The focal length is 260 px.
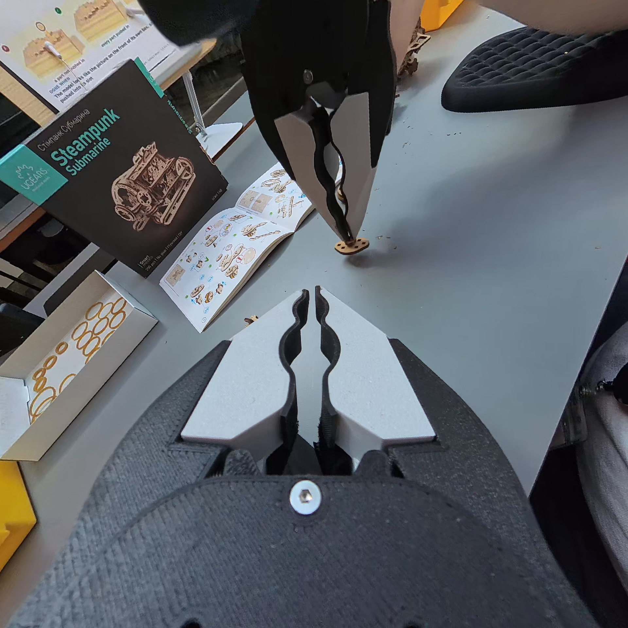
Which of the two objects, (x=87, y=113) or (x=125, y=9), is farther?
(x=125, y=9)

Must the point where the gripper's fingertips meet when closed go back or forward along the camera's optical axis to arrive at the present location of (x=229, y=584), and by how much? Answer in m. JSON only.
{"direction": "back", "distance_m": 0.112}

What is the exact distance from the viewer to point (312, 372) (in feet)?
0.677

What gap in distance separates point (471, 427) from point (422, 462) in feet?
0.057

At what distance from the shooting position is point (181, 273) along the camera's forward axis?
1.135 ft

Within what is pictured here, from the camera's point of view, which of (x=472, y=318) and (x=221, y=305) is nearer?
(x=472, y=318)

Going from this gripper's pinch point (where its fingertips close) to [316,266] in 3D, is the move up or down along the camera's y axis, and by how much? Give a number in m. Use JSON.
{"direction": "up", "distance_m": 0.033}

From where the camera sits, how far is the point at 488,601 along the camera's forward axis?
0.039 meters

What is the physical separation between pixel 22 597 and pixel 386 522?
342 mm

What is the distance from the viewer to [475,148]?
0.258 metres

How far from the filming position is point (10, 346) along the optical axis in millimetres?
436

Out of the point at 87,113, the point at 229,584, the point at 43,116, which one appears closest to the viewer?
the point at 229,584

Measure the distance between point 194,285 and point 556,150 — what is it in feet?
1.239

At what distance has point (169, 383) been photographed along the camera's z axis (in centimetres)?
26.0

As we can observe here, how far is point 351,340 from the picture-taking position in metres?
0.095

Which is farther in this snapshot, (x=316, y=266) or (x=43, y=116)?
(x=43, y=116)

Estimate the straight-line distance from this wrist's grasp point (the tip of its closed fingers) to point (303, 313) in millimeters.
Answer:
31

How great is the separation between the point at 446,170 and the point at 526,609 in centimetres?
30.4

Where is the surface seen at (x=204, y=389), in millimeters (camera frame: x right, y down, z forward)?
(-32, 22, 77)

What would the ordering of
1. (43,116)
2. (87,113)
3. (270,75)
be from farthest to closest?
(43,116) > (87,113) > (270,75)

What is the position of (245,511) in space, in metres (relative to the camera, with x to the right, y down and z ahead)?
(-0.013, 0.036, 0.048)

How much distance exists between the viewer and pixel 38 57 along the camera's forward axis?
13.78 inches

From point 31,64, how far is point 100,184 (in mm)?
220

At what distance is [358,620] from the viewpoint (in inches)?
1.47

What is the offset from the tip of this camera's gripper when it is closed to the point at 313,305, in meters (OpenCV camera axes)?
(0.000, 0.006, 0.086)

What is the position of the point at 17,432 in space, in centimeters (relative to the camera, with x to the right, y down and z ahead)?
(-32.6, 13.1, 29.0)
